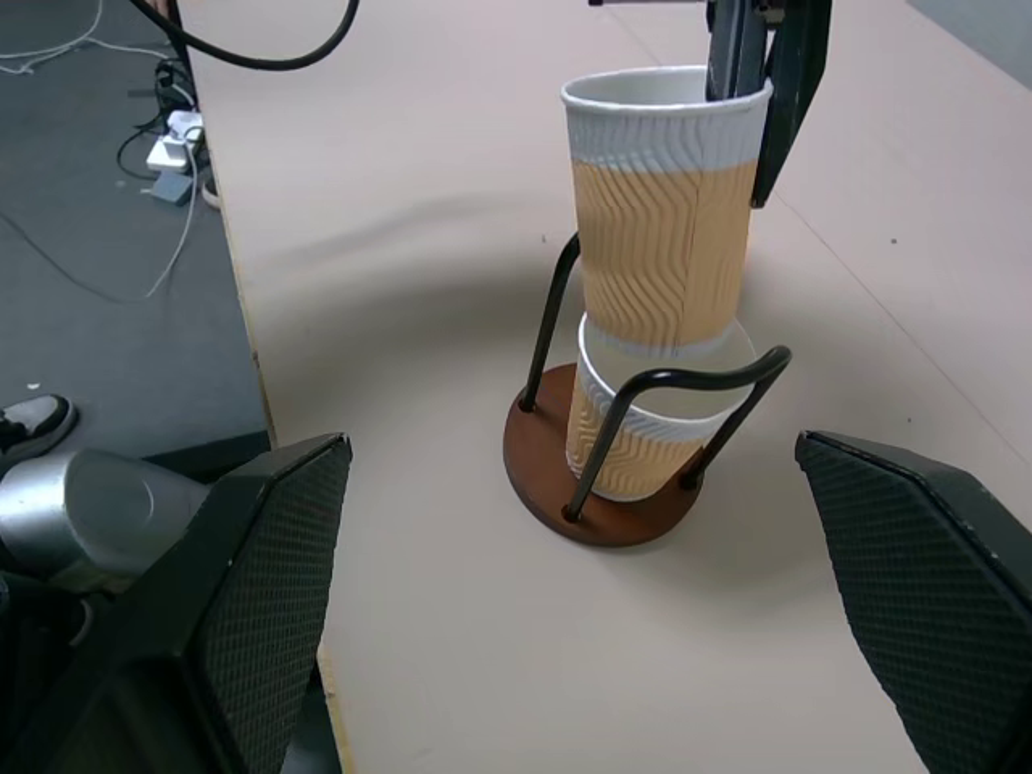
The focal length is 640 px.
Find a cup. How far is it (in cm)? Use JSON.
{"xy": [665, 157], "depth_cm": 17.2}
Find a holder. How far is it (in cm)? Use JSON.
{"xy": [565, 503], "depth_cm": 30.5}
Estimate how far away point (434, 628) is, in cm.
27.4
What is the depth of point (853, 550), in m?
0.088
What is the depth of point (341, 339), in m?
0.358
